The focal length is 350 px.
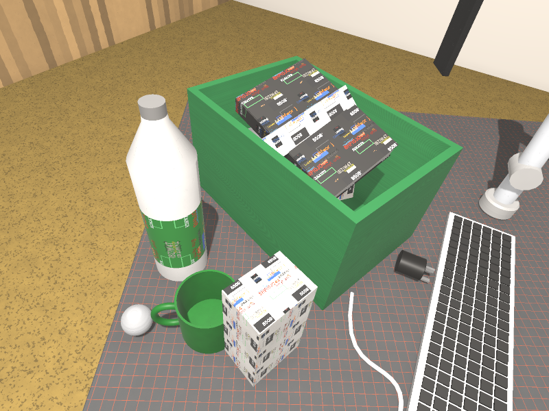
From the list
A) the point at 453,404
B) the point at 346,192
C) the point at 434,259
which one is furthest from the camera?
the point at 434,259

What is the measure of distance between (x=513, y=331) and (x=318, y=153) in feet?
1.397

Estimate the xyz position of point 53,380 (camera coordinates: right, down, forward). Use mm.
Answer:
(-715, 566, 1121)

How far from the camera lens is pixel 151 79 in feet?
8.244

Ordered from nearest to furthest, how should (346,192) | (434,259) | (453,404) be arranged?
1. (453,404)
2. (346,192)
3. (434,259)

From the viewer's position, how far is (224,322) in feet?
1.456

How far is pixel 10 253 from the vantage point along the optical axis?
1428 mm

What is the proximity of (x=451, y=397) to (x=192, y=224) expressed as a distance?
1.424 feet

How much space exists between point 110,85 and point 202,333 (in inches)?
95.68

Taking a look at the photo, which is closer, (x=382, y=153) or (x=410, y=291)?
(x=382, y=153)

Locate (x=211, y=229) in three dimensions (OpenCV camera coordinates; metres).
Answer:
(-0.121, 0.046, 0.668)

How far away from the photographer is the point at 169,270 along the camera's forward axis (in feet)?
1.845

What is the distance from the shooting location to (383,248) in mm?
598

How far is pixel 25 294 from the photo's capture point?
1.312m

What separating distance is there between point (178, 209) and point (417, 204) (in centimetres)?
37.4

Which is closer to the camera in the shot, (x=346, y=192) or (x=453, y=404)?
(x=453, y=404)

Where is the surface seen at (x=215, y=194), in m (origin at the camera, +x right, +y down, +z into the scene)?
(-0.119, -0.022, 0.702)

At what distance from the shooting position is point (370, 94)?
2.625 meters

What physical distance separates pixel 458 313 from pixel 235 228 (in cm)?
41.2

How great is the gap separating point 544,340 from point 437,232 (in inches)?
9.61

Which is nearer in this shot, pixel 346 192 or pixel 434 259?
pixel 346 192

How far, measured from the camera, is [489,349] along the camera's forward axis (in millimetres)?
529

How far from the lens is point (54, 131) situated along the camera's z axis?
2.007 metres
